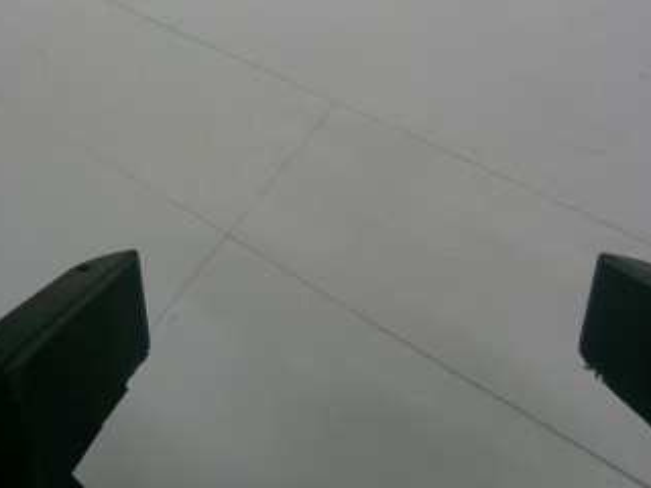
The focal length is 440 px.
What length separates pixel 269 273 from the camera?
0.193m

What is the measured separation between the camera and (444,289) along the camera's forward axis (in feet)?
0.609

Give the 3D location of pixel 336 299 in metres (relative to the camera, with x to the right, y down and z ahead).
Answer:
(0.005, 0.023, 0.186)

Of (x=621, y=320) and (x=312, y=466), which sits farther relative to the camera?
(x=312, y=466)

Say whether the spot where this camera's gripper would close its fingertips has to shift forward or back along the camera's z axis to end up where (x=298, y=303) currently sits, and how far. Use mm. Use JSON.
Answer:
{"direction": "forward", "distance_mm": 74}

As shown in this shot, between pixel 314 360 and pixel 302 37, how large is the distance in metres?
0.185

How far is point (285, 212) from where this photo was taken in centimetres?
20.5

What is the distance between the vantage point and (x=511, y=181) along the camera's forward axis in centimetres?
20.6

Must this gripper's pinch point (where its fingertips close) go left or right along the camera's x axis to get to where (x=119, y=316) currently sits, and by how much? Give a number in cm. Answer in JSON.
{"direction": "left", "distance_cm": 4.4}

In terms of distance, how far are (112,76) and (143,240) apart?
11.2cm

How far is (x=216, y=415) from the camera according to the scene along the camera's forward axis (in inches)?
6.64

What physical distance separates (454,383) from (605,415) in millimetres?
54

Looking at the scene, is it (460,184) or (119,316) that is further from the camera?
(460,184)

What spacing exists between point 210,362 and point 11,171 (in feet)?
0.495

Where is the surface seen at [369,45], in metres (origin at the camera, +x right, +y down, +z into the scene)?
(0.025, -0.112, 0.250)

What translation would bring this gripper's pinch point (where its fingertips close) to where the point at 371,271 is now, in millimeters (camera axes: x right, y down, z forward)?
(12, 5, 78)

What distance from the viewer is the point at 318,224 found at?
0.202 metres

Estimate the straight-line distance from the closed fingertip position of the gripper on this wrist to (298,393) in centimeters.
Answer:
8.0

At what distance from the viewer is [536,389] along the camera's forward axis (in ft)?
0.548

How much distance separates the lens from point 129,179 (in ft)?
0.716

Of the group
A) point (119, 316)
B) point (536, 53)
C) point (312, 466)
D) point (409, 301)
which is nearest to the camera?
point (119, 316)

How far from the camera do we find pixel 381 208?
0.204m

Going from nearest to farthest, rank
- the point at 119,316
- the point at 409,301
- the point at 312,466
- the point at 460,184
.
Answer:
the point at 119,316, the point at 312,466, the point at 409,301, the point at 460,184

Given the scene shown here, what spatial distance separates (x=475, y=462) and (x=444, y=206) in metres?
0.105

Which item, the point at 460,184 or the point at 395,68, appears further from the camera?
the point at 395,68

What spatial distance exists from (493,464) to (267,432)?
3.23 inches

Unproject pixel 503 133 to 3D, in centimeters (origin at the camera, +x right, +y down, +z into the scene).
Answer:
(8.8, -5.5, 21.9)
